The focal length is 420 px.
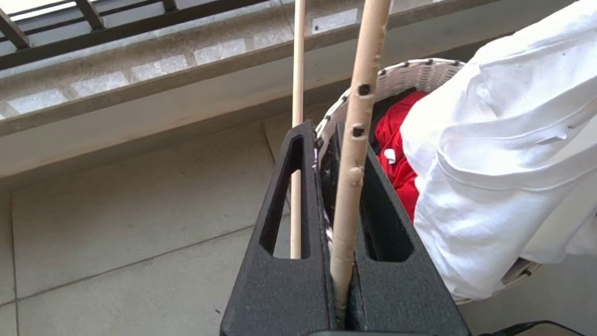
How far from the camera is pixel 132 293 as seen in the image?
0.862 meters

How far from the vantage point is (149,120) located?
84.3cm

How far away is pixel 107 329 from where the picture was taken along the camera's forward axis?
0.835 metres

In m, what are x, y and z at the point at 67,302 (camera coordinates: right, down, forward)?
(-0.471, 0.275, 0.852)

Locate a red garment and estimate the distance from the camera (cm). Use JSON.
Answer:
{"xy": [399, 173], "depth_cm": 58.3}

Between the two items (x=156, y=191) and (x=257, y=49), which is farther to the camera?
(x=156, y=191)

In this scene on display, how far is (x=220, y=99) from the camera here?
0.854m

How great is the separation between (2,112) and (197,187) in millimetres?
398

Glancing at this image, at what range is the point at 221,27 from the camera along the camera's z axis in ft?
2.487

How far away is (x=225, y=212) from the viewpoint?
0.926 meters

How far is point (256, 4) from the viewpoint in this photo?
764mm

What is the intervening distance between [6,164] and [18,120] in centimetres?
15.5

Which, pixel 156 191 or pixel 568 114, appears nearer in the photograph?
pixel 568 114

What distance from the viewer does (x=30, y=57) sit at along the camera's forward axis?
710 mm

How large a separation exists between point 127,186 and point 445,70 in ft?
2.325

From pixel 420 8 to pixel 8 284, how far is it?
990mm

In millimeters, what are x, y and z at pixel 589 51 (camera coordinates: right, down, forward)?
(192, -77, 279)
